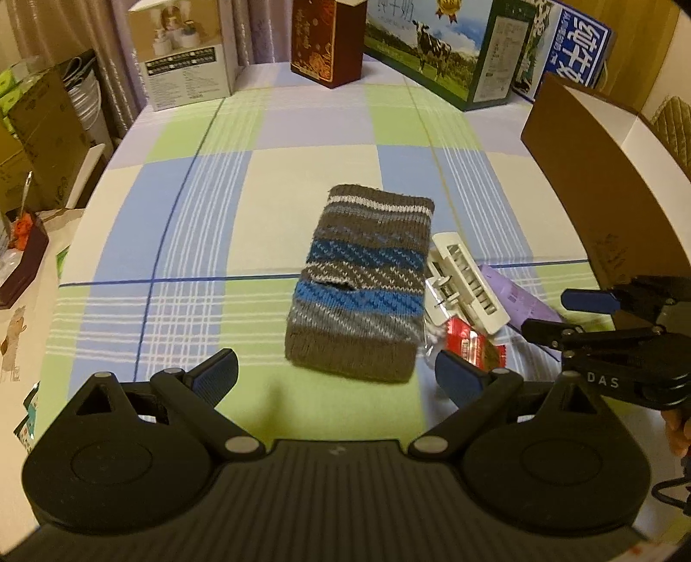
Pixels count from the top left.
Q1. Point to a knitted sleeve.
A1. 363,285

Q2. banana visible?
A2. No

